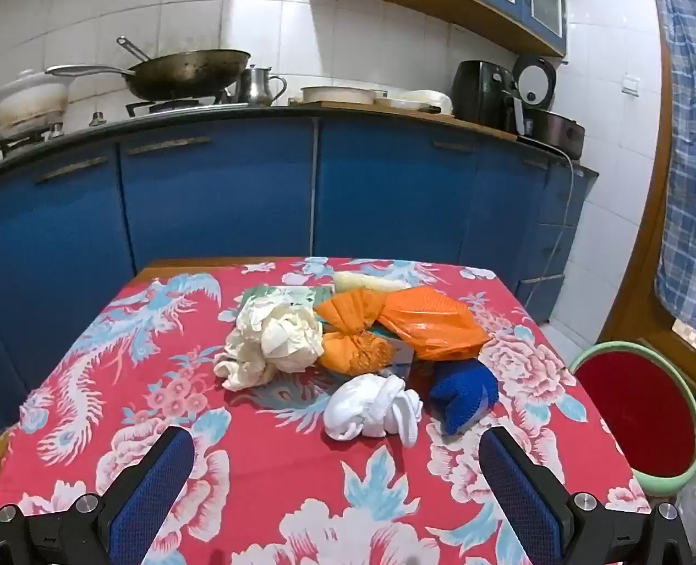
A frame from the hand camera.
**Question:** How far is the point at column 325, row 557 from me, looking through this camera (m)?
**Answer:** It's 0.149 m away.

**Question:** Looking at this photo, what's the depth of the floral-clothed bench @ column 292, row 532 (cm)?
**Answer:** The camera is 16.2 cm from the floral-clothed bench @ column 292, row 532.

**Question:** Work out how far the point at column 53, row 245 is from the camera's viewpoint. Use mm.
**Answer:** The camera is 461 mm from the point at column 53, row 245.

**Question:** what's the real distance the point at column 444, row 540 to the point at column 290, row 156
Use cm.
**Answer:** It comes to 65.6 cm.

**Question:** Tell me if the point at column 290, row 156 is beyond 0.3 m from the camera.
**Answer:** yes

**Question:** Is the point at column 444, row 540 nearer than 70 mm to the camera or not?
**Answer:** no

